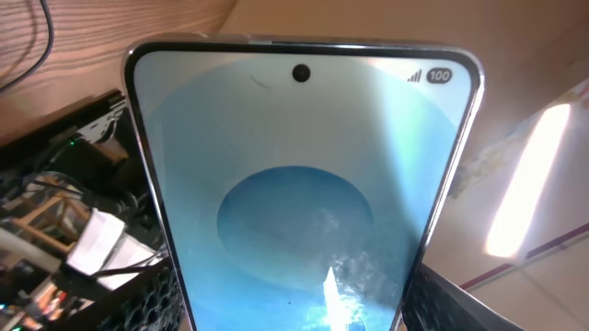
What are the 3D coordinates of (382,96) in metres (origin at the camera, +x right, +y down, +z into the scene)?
(0.018, -0.014, 0.061)

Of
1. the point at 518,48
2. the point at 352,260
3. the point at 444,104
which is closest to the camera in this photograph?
the point at 444,104

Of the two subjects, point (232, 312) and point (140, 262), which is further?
point (140, 262)

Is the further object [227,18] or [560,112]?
[560,112]

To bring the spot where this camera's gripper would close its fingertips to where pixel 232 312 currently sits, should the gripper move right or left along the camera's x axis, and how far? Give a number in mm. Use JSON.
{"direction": "left", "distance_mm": 19}

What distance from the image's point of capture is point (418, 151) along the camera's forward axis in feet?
0.218

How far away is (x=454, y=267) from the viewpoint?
2.309 metres

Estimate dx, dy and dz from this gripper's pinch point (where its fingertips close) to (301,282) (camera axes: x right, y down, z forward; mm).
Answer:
(3, 1, -7)

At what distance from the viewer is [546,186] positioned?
2125 mm

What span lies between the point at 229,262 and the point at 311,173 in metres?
0.037

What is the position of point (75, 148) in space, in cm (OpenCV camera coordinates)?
(-30.7, -2.5, 41.1)

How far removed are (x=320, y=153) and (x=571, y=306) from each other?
257.3cm

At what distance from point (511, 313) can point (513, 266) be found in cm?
31.5

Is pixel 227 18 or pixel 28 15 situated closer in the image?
pixel 28 15

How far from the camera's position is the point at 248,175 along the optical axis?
2.79 inches

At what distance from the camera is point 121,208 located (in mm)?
404

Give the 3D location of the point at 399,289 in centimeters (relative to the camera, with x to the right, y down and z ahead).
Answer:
(3.1, 3.7, 8.8)

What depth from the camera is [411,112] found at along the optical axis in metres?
0.062

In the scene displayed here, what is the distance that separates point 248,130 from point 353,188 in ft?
0.093

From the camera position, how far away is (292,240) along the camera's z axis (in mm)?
80

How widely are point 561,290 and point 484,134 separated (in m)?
1.814

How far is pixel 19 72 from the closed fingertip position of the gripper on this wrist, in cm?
35.3

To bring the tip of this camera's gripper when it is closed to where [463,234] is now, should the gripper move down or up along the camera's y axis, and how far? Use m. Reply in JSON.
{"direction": "down", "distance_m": 0.480}

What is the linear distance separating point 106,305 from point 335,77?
6.7cm

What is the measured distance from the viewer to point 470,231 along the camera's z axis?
2200mm

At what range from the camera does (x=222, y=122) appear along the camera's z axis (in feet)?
0.213

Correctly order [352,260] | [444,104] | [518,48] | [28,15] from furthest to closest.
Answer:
[518,48] → [28,15] → [352,260] → [444,104]
